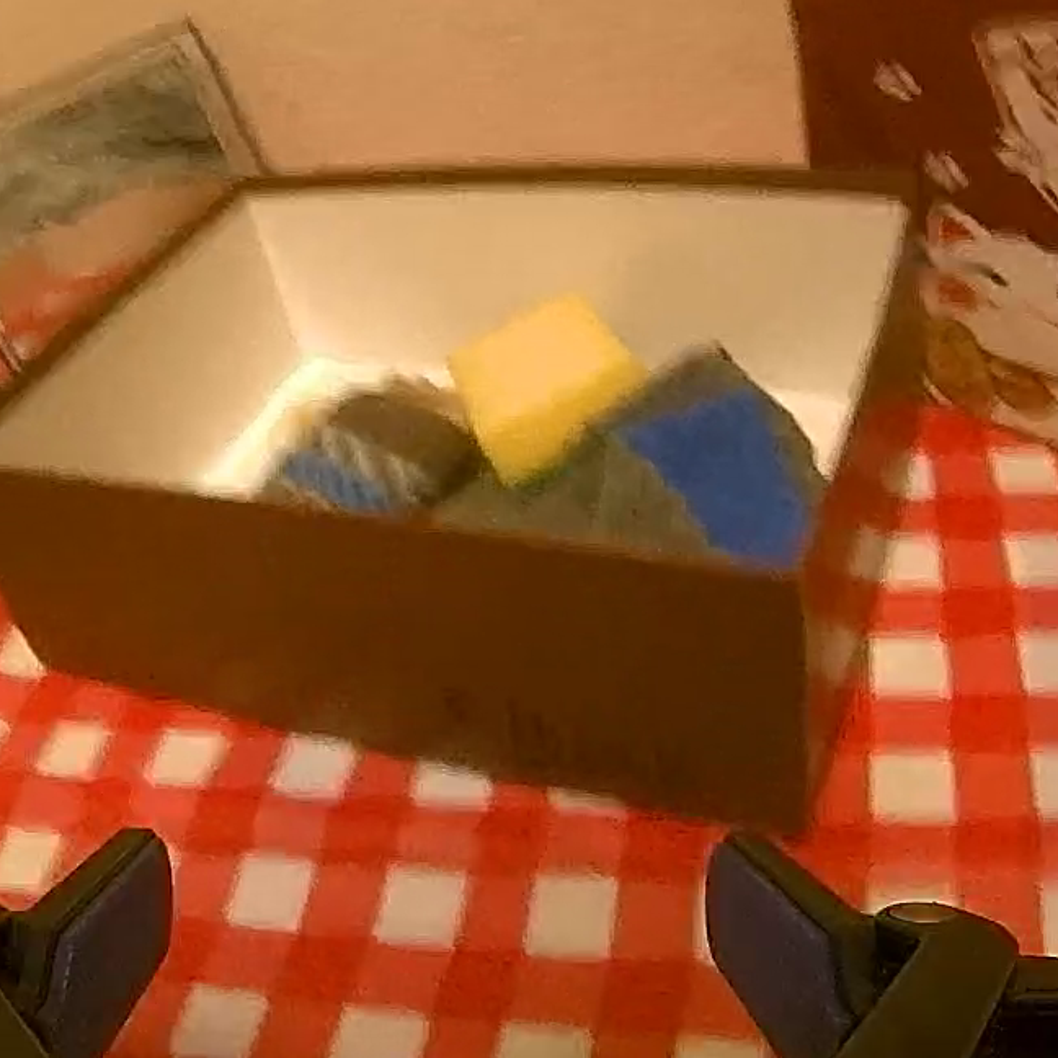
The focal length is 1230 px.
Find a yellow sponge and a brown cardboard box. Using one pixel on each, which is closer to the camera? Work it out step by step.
Yellow sponge: at (546, 371), depth ≈ 49.4 cm
Brown cardboard box: at (655, 681), depth ≈ 35.1 cm
Comparison: 35.1 < 49.4
Answer: brown cardboard box
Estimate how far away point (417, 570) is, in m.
0.364
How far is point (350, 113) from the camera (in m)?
0.747
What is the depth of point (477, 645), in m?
0.377
